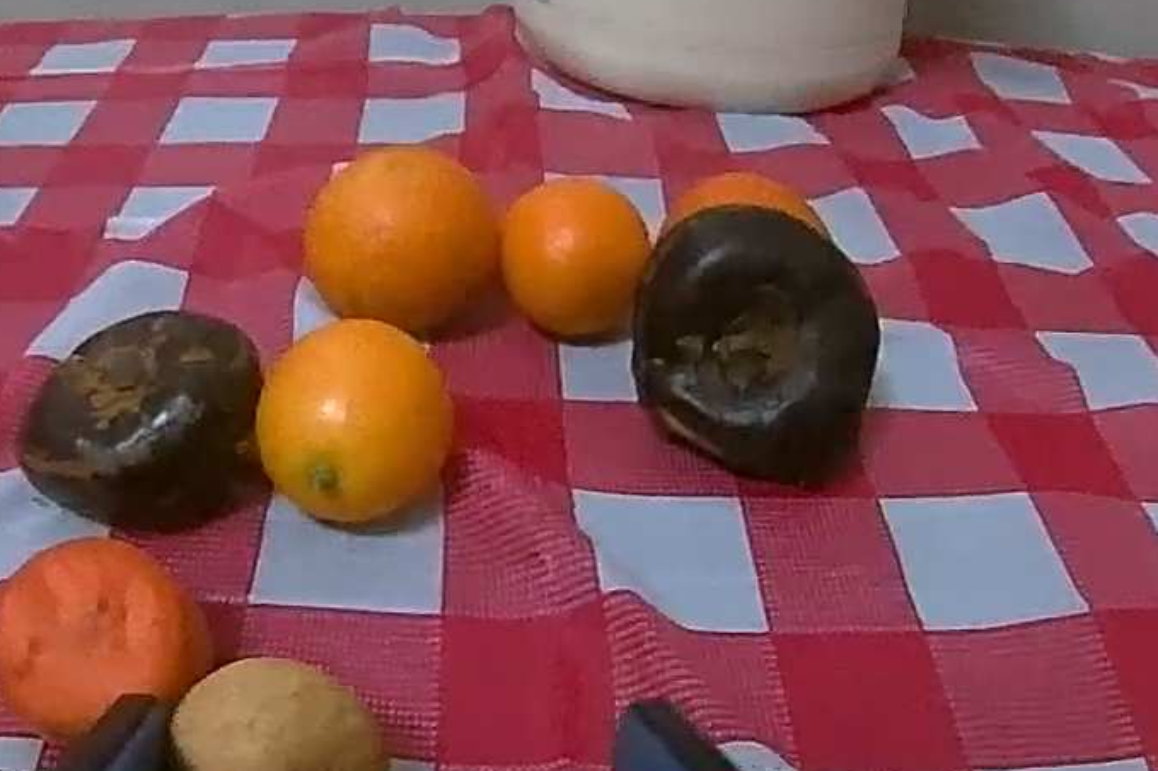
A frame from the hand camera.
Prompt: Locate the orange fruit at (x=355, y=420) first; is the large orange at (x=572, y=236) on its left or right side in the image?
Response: right

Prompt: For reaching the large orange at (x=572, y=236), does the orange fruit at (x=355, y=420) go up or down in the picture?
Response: up

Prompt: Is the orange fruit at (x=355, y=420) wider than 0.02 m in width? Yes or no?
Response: yes

